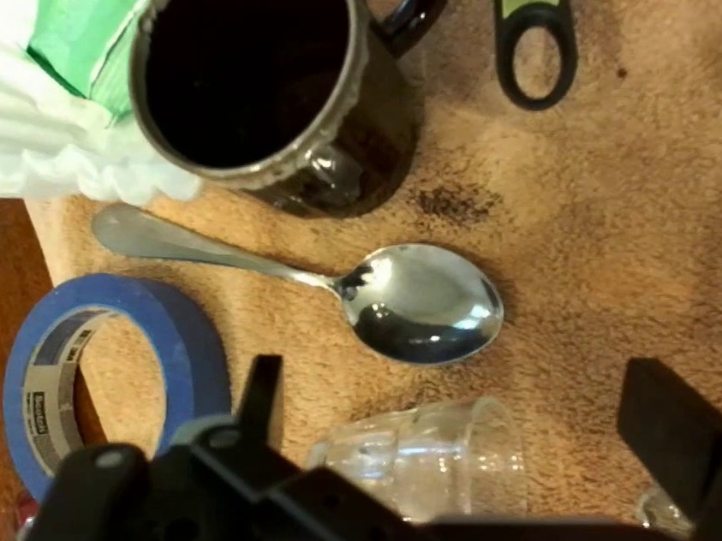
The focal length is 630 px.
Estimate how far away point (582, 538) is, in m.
0.092
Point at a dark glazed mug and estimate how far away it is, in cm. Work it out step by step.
Pixel: (271, 88)
Edge pixels: (134, 108), (414, 108)
Size in pixels = 414 − 134 = 280 px
True size ≈ 9.7 cm
Distance from the camera = focal length × true size ÷ size in pixels = 630 × 9.7 ÷ 280 = 21.8 cm
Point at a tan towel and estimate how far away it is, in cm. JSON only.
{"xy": [655, 208], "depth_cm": 20.9}
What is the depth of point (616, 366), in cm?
21.0
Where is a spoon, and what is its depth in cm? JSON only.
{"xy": [419, 298], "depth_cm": 22.2}
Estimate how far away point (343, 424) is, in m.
0.245
